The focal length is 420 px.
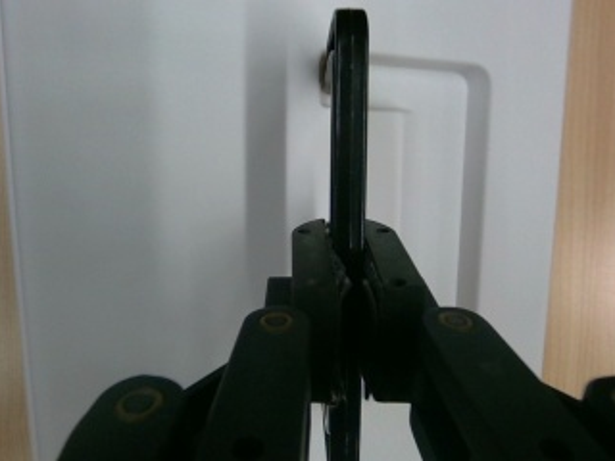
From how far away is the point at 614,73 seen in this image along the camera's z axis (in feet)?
1.143

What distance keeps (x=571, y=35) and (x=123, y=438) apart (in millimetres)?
413

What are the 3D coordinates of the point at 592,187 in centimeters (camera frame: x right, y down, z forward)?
(24.1, -3.7, 35.2)

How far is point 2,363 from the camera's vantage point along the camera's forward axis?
25.8cm

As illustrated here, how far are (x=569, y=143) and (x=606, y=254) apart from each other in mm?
104

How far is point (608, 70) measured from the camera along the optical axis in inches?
13.65

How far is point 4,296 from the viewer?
25.5 centimetres

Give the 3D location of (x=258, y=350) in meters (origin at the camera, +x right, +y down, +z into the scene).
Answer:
(-0.008, 0.019, 0.065)

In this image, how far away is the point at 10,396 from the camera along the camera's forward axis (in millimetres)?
260

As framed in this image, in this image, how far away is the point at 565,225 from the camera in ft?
1.144

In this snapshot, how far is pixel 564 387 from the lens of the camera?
0.362m

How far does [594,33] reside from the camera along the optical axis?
13.41 inches

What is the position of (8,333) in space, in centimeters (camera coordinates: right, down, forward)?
(-18.6, 6.4, 25.7)

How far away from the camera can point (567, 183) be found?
0.346 meters
